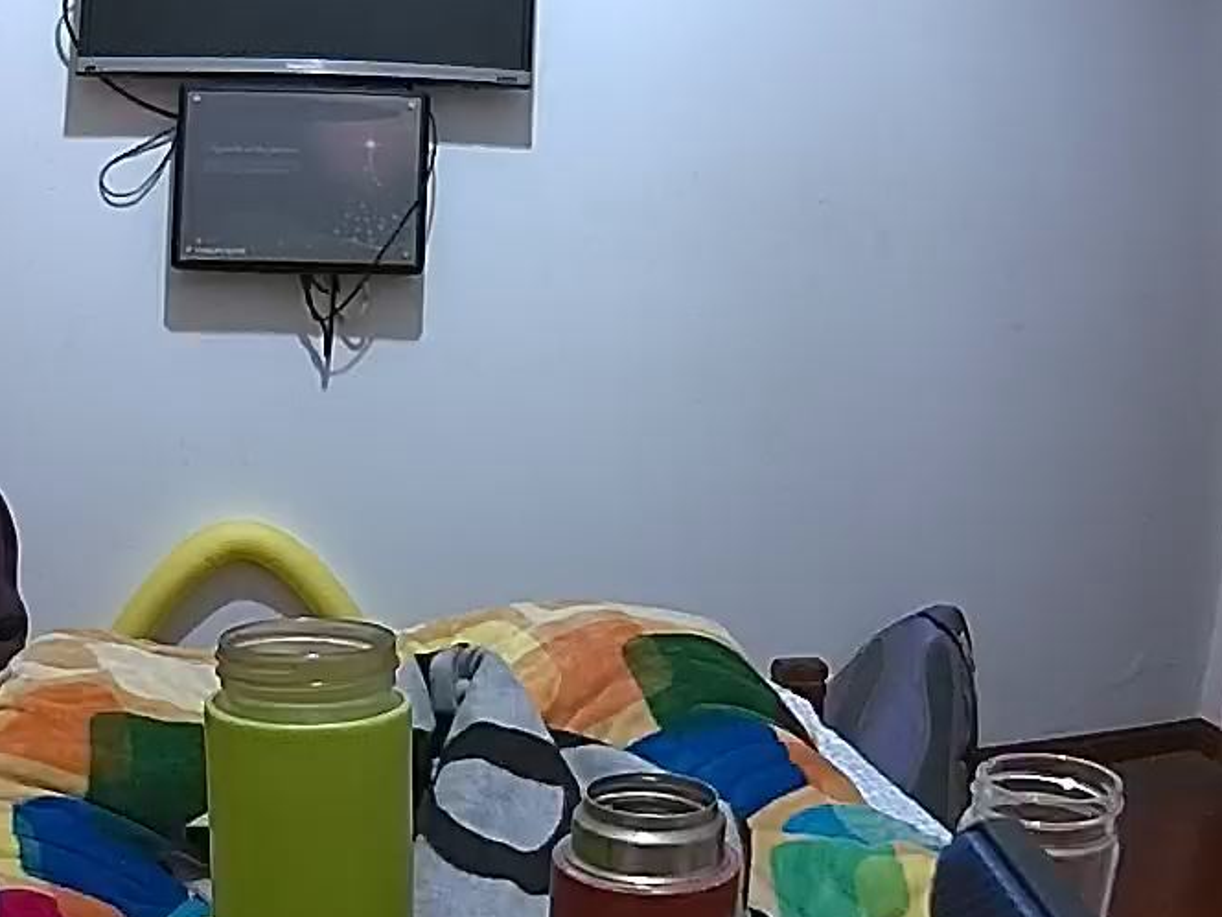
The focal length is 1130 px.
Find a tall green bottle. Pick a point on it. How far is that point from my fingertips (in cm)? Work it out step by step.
Where the fingertips would meet: pixel (467, 803), depth ≈ 13.1 cm
Tall green bottle: pixel (306, 717), depth ≈ 30.7 cm
Ahead = object depth − fingertip depth = 30.7 − 13.1 = 17.6 cm
Right of the fingertips ≈ -4.5 cm
Down from the fingertips ≈ 2.3 cm
Distance = √(ahead² + right² + down²) = √(17.6² + (-4.5)² + 2.3²) = 18.3 cm
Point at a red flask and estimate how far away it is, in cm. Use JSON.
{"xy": [645, 899], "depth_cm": 32.3}
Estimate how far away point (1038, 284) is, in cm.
205.1
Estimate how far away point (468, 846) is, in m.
0.627
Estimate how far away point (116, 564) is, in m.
1.852
